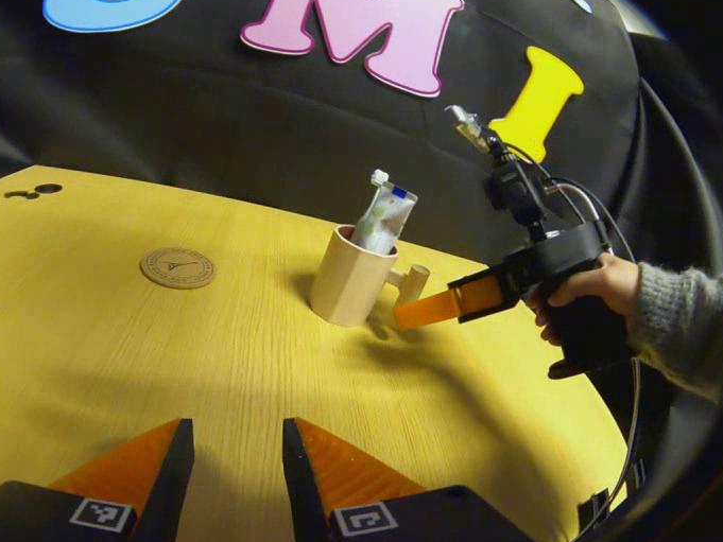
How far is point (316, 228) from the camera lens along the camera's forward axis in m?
0.623

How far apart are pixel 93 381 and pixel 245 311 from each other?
7.14 inches

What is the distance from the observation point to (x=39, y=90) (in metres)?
0.319

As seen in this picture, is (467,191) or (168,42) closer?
(168,42)

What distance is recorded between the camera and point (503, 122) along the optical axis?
0.610 m

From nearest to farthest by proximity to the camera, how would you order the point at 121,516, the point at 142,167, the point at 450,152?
the point at 121,516 → the point at 142,167 → the point at 450,152

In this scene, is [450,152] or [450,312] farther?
[450,152]

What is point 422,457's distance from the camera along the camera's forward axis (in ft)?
0.831

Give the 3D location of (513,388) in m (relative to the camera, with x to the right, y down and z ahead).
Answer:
(0.220, 0.170, 0.405)

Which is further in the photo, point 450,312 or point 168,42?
point 168,42

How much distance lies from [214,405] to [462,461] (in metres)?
0.234

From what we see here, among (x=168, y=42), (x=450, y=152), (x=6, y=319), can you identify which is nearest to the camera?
(x=6, y=319)

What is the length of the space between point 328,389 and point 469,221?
0.585m

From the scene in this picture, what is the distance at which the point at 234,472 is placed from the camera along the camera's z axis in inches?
7.09

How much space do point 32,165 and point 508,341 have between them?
98.6cm

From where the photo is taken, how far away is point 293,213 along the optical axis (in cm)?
64.8

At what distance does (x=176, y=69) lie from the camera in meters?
0.408

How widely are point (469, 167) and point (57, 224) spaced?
74.3 centimetres

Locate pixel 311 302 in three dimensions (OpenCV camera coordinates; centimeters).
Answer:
(-5.8, 4.3, 39.6)

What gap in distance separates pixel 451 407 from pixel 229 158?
0.559 m

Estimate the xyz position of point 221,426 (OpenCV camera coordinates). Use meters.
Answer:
(-0.093, 0.131, 0.208)

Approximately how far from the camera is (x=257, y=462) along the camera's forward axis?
0.641ft

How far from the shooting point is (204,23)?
0.365 meters
